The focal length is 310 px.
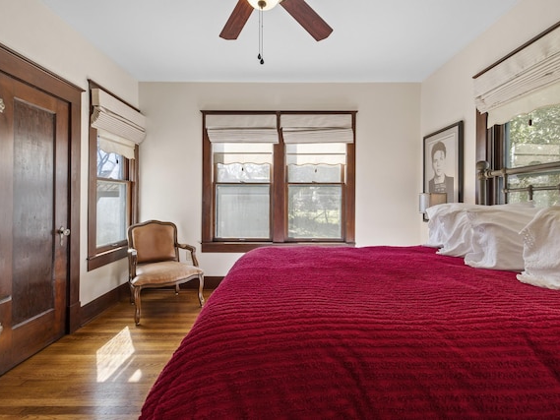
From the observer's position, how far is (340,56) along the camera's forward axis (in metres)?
3.32

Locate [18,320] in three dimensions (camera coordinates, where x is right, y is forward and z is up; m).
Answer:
(-1.95, 2.31, -0.82)

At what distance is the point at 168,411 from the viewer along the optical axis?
2.82 ft

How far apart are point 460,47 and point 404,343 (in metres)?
3.35

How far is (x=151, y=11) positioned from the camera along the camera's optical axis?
257 cm

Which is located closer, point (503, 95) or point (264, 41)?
point (503, 95)

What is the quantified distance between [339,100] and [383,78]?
0.60 meters

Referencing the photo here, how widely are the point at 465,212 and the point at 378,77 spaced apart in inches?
91.7

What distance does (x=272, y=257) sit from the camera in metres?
2.11

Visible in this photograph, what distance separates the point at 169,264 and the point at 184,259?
0.56 m

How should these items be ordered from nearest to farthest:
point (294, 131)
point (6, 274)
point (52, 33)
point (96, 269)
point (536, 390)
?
point (536, 390), point (6, 274), point (52, 33), point (96, 269), point (294, 131)

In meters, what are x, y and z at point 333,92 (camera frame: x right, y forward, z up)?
(0.69, 4.00, 1.52)

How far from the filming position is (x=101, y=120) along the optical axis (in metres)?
3.16

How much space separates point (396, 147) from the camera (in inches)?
158

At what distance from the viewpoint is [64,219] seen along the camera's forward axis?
275cm

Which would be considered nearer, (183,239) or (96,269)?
(96,269)

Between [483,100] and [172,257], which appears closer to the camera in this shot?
[483,100]

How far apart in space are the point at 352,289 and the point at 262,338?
0.56m

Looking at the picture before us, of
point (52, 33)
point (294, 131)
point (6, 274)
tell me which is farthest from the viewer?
point (294, 131)

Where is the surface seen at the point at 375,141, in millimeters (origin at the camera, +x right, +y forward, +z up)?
(1241, 4018, 896)

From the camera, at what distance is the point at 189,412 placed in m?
0.85

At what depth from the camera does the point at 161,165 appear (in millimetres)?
4026

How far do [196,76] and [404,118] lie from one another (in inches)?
106
